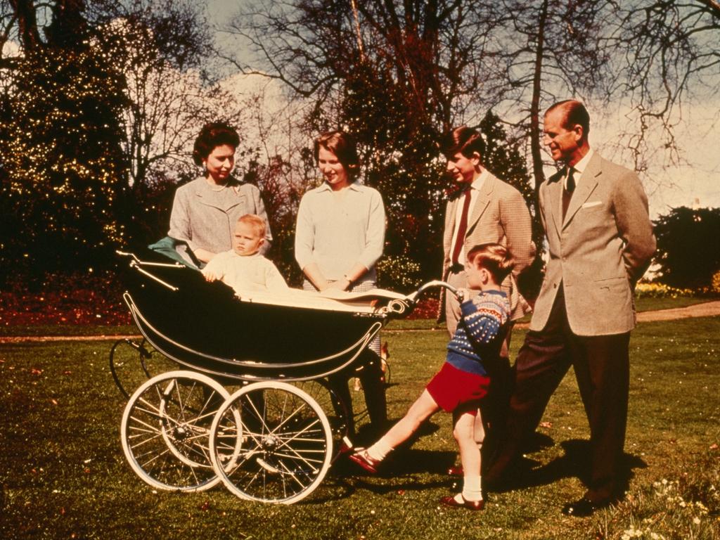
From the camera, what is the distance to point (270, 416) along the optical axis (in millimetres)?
5852

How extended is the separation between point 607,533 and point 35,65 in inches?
819

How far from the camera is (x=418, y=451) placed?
5.47 metres

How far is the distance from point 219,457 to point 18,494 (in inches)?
42.2

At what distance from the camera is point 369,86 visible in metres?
20.9

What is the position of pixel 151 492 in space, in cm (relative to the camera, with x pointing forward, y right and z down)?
(421, -116, 124)

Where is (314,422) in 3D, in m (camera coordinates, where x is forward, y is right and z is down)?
(4.23, -0.25, 0.85)

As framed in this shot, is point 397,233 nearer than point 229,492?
No

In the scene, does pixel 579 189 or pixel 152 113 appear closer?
pixel 579 189

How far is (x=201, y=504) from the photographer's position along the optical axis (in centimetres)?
407

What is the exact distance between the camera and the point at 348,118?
20891 mm

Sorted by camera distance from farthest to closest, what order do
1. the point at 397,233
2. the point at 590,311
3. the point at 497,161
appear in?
the point at 497,161
the point at 397,233
the point at 590,311

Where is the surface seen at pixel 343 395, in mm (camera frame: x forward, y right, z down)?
(4637, -101, 769)

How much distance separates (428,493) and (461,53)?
74.9ft

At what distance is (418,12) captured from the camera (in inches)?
1081

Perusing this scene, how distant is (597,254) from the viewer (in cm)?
407

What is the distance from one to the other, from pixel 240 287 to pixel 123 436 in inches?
41.3

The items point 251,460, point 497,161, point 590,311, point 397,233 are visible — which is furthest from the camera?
point 497,161

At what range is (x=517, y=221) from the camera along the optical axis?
4.60 meters

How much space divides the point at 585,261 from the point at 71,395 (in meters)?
5.21

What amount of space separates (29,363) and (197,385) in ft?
13.6

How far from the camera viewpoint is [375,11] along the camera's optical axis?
88.7 feet
